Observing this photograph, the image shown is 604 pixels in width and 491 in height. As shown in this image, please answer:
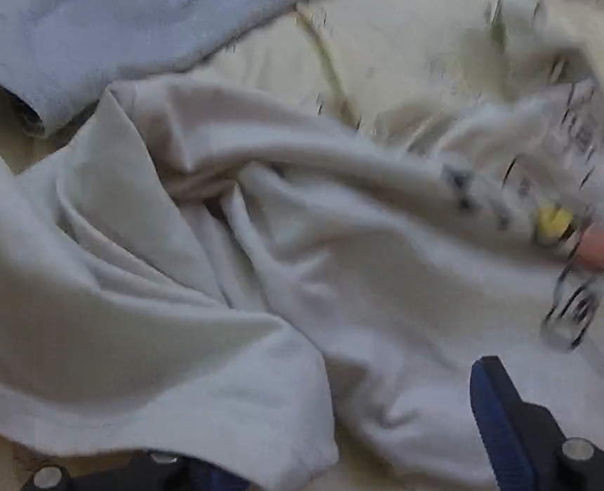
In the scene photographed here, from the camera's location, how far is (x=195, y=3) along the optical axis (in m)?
0.261

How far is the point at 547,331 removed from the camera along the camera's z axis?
19.8 centimetres

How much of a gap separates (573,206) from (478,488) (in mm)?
209

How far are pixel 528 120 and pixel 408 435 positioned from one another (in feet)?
0.702

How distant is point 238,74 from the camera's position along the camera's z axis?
244 millimetres

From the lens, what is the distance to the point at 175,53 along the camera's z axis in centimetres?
23.3

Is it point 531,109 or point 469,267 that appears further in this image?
point 531,109

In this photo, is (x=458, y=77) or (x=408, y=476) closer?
(x=408, y=476)

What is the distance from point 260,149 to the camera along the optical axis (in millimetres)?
158

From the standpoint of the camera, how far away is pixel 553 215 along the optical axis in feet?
0.629

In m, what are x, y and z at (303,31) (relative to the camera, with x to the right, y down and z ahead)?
(-0.004, -0.153, 0.284)

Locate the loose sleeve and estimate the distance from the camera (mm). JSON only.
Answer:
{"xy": [89, 320], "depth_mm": 115}

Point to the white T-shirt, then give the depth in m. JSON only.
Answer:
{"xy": [385, 250], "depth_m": 0.162}

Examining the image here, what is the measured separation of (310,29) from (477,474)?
11.58 inches

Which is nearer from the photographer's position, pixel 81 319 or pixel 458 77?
pixel 81 319

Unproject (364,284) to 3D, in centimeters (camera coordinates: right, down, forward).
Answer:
(2.3, 1.5, 16.2)

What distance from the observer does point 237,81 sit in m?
0.241

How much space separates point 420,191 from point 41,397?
0.524ft

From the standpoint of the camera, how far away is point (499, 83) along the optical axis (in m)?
0.323
